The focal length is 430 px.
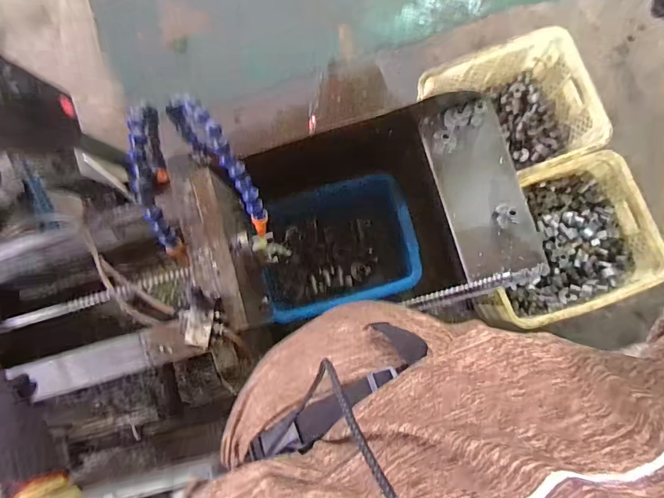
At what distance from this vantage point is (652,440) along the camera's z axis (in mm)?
235

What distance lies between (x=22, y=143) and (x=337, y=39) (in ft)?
4.272

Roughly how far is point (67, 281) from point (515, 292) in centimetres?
103.8

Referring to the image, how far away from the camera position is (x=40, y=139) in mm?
543

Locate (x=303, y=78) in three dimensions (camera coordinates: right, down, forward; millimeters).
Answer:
(-107, -645, 1608)

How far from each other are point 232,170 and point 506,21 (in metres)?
1.400

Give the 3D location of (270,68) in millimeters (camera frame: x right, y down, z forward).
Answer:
(-232, -681, 1609)

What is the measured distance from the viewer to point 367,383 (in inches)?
15.34

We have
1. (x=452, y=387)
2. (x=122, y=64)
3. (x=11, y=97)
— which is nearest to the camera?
(x=452, y=387)

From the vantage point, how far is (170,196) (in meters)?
0.686

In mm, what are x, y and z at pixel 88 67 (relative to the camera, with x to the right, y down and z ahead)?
(-992, -737, 1729)

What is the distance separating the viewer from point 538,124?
4.033 feet

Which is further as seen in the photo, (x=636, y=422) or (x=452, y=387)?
(x=452, y=387)

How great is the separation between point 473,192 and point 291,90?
103.0 cm

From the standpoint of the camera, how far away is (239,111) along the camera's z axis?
1599 mm

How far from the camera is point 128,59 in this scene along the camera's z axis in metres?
1.751

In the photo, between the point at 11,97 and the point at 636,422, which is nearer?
the point at 636,422

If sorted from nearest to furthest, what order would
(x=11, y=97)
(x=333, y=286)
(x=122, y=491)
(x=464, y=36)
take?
(x=11, y=97)
(x=122, y=491)
(x=333, y=286)
(x=464, y=36)

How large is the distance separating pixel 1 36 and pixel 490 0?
1988 millimetres

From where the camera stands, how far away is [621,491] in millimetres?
210

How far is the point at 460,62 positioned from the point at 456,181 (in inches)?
18.86

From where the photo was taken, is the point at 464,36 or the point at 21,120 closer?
the point at 21,120

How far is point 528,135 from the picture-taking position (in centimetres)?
124.0
